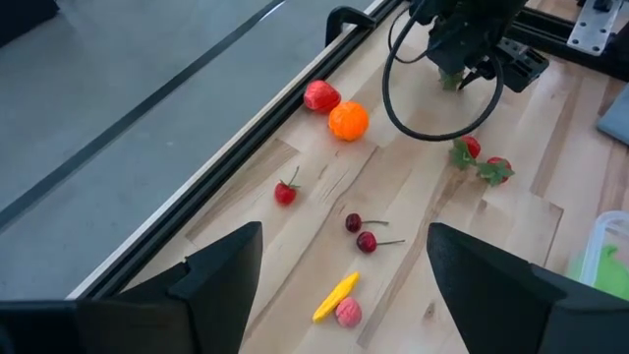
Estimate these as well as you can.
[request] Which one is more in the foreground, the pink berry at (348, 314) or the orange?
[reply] Looks like the pink berry.
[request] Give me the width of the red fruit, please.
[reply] I'd estimate 0.045 m.
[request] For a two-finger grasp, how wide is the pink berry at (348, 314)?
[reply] 0.026 m
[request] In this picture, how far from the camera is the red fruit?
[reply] That's 0.429 m.
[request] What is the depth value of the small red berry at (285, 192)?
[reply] Depth: 0.375 m.
